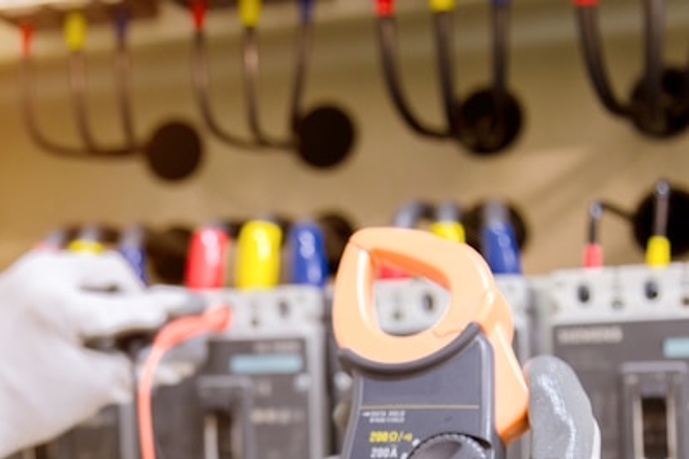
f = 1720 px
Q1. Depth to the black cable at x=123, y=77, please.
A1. Approximately 110.2 cm.

